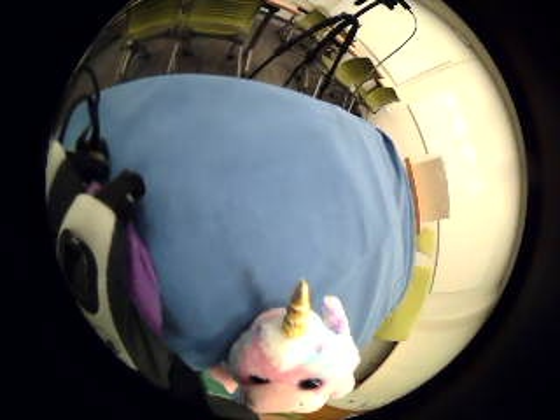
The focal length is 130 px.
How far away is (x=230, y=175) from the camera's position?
7.9 cm

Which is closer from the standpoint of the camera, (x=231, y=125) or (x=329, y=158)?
(x=231, y=125)

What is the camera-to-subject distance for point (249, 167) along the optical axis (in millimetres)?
87

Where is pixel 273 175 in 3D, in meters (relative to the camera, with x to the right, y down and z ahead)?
(-0.008, -0.019, 0.095)

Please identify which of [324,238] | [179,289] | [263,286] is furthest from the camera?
[324,238]

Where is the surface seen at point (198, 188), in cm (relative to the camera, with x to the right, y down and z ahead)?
(-4.9, -0.8, 6.8)

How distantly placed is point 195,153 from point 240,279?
0.082 meters

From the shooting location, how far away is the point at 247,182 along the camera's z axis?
0.276 feet

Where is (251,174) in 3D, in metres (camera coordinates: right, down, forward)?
(-0.022, -0.019, 0.086)

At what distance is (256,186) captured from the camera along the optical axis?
0.087m

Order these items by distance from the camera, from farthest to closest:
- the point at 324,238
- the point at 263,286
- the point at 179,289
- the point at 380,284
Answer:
1. the point at 380,284
2. the point at 324,238
3. the point at 263,286
4. the point at 179,289

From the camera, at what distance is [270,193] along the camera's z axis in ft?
0.299

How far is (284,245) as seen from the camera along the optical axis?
0.088m

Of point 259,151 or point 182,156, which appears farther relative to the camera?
point 259,151

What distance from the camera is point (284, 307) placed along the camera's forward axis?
0.253 ft

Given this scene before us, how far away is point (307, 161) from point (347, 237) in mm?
85

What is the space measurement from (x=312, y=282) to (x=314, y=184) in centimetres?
8.3

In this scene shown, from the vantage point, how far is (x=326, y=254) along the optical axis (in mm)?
106

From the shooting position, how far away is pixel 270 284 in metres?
0.077

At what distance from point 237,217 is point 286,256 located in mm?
42

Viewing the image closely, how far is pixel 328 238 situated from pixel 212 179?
0.101 meters

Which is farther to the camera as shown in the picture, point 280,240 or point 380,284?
point 380,284
